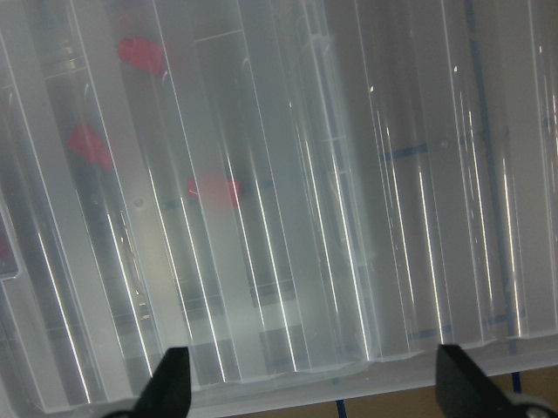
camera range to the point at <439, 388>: 144mm.
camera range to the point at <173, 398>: 124mm.
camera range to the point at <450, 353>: 136mm.
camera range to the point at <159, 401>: 111mm.
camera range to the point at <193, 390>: 345mm.
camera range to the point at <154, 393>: 114mm.
